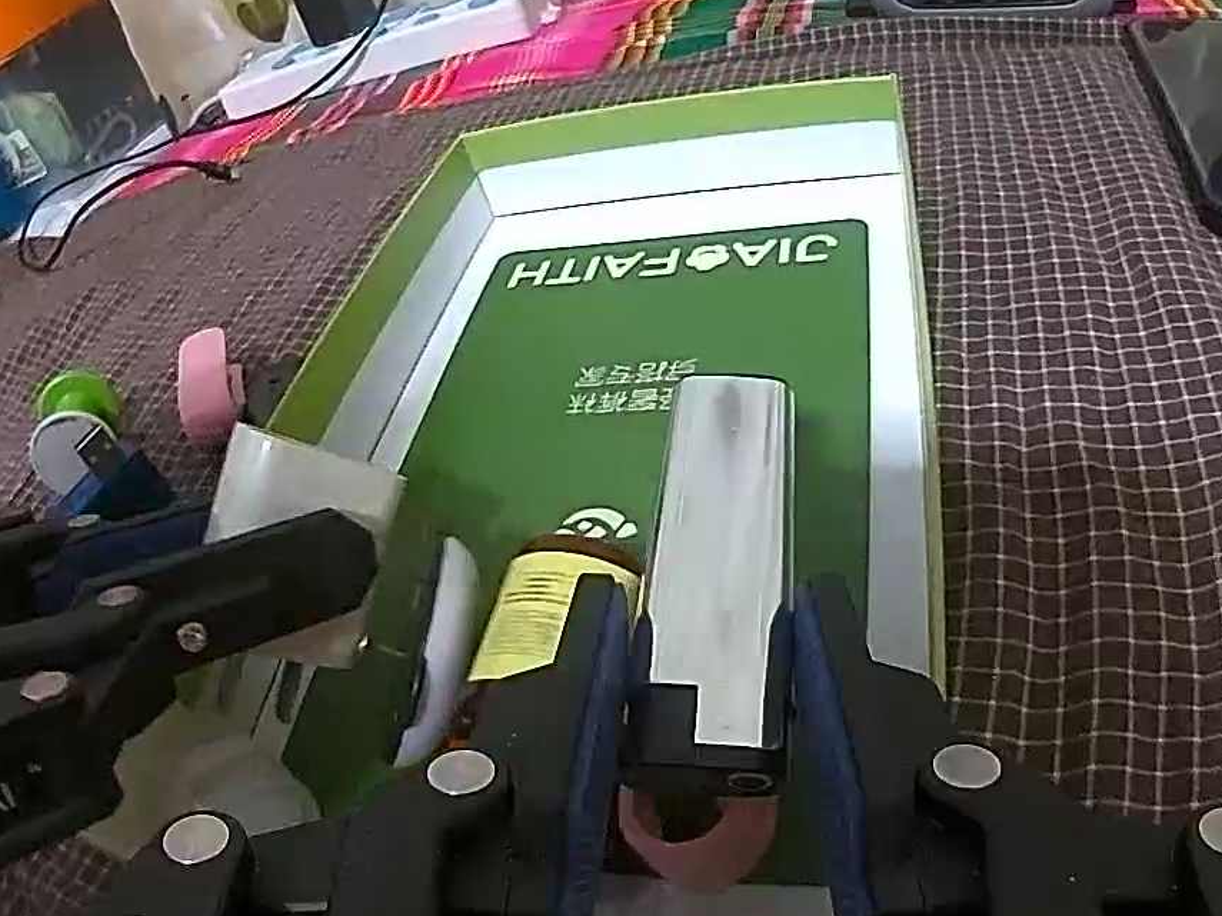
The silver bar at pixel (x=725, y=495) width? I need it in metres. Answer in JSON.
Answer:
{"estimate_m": 0.021}
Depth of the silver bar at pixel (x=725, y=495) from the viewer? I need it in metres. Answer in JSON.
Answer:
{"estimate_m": 0.138}
